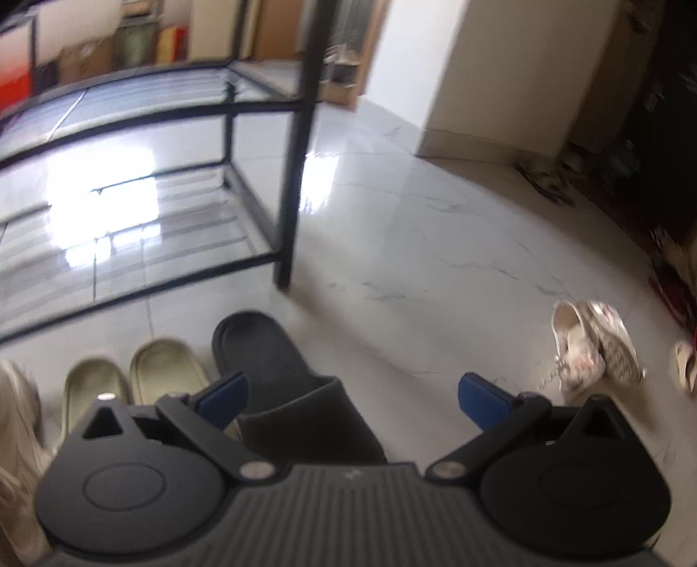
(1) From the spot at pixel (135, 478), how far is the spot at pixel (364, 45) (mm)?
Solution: 1361 mm.
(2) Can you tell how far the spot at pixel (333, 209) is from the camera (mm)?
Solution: 632 mm.
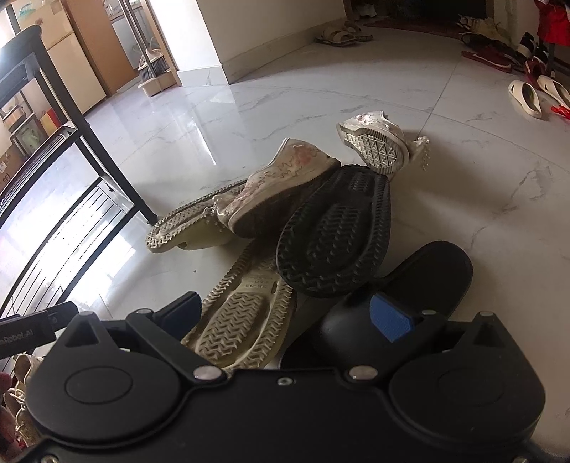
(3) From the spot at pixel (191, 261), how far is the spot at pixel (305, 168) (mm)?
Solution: 244 mm.
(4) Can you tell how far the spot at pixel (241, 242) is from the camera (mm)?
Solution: 434 mm.
